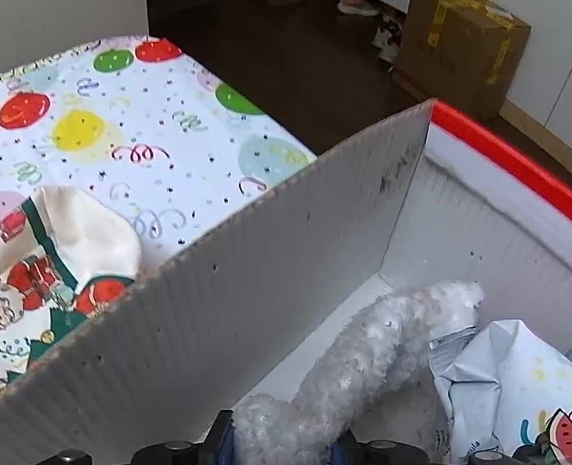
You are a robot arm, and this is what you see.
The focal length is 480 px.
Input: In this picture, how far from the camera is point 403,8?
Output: 1.838 m
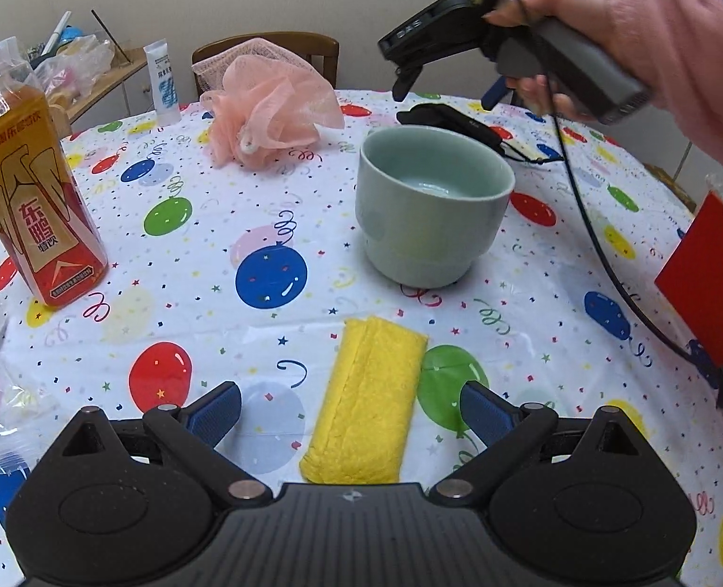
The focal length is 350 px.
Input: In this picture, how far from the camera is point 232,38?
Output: 0.774 m
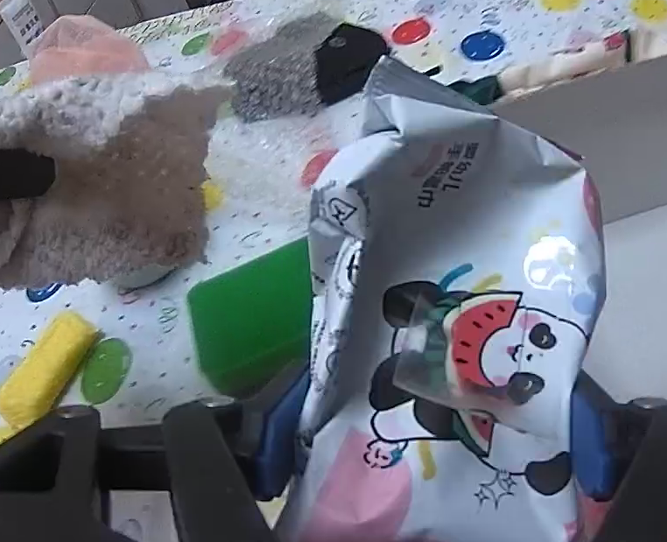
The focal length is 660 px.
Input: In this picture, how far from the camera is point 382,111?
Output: 0.134 m
